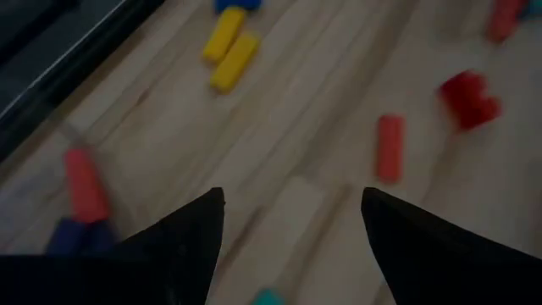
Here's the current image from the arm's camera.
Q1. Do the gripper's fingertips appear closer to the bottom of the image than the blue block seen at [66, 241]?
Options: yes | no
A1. no

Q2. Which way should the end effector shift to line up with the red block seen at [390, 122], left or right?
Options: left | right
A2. right

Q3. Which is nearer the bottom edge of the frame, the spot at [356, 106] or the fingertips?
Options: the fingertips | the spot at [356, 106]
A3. the fingertips

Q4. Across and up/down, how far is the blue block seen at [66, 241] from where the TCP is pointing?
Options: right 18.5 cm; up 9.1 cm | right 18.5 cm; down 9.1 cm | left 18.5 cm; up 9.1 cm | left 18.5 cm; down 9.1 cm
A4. left 18.5 cm; down 9.1 cm

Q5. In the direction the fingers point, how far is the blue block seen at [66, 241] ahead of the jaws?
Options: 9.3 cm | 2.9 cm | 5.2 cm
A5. 9.3 cm

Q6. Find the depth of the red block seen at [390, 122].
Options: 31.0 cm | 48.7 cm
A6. 31.0 cm

